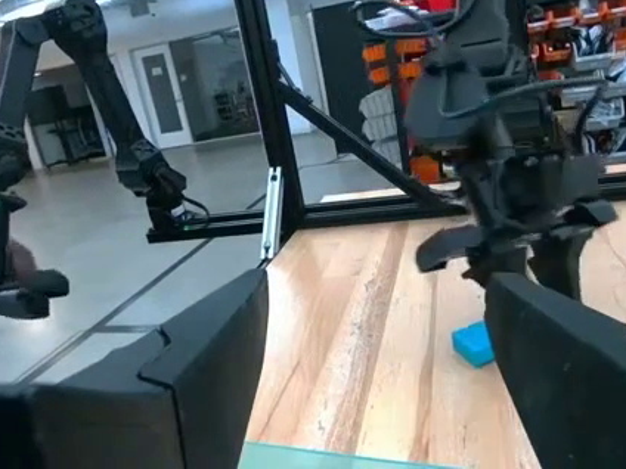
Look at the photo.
Along the tool axis, the blue block at x=468, y=338 sits beyond the tool tip by 23.6cm.
To bring the tool in line with the blue block at x=468, y=338, nudge it right.
